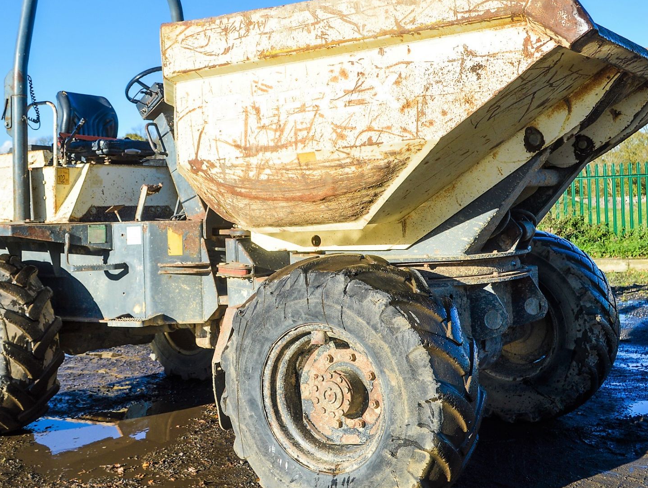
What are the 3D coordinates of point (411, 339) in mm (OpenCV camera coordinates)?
(331, 362, 2842)

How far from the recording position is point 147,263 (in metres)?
4.17

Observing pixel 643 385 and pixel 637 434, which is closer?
pixel 637 434

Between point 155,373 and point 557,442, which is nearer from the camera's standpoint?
point 557,442

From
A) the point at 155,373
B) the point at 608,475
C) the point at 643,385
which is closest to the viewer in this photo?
the point at 608,475

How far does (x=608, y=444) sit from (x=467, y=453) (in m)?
1.52

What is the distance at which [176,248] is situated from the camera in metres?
4.15

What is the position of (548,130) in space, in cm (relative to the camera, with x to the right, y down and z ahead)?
(98, -50, 325)

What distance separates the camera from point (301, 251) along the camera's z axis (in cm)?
375

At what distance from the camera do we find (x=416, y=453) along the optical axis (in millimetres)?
2797

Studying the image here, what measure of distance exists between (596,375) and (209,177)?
97.0 inches

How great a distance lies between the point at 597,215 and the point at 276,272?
1171 centimetres

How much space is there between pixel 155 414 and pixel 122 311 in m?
1.00

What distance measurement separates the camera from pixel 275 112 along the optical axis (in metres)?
3.17

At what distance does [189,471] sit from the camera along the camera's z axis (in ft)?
12.8

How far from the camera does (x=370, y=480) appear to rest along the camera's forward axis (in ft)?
9.52

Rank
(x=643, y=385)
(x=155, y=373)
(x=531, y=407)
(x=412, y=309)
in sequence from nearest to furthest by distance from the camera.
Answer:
1. (x=412, y=309)
2. (x=531, y=407)
3. (x=643, y=385)
4. (x=155, y=373)

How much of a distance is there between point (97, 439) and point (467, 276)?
2505 mm

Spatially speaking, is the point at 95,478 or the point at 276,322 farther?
the point at 95,478

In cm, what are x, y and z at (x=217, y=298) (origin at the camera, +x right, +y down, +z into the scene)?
(-59, 30, 414)

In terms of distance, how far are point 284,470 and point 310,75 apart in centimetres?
165

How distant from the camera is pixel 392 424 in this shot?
2894mm

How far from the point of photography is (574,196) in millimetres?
14250
